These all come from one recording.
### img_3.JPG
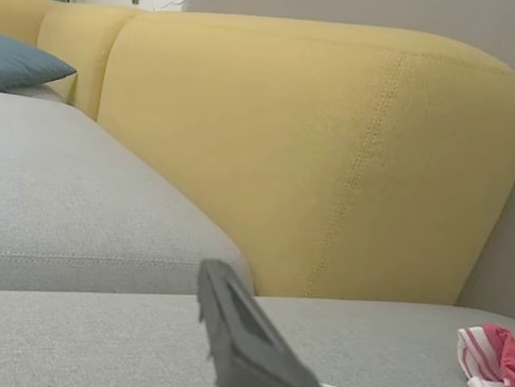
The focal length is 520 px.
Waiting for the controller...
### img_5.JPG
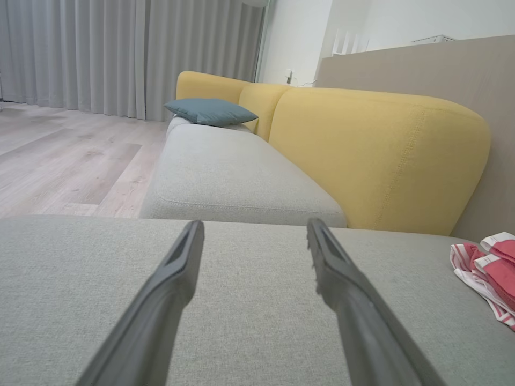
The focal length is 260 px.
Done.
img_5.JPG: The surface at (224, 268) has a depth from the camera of 34.2 cm.
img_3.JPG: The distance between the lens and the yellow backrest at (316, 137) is 77.1 cm.
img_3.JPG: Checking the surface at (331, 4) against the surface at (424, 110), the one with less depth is the surface at (424, 110).
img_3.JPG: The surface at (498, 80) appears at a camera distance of 80.6 cm.
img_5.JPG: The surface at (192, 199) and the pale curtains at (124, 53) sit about 339.9 cm from each other.
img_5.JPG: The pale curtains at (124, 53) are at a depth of 318.1 cm.
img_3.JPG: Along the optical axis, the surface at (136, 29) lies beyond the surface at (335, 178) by 72.2 cm.
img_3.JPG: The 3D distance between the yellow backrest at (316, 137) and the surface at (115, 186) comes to 30.7 cm.
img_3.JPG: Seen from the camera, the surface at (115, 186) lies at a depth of 82.4 cm.
